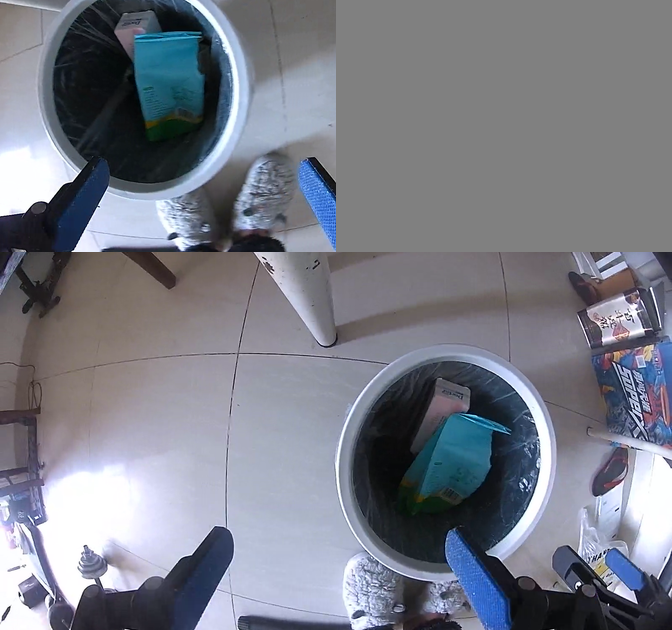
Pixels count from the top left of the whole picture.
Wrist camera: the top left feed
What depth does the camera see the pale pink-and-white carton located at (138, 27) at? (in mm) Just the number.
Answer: 254
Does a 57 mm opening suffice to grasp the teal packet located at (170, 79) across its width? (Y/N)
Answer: N
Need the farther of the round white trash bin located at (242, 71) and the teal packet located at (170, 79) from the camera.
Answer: teal packet
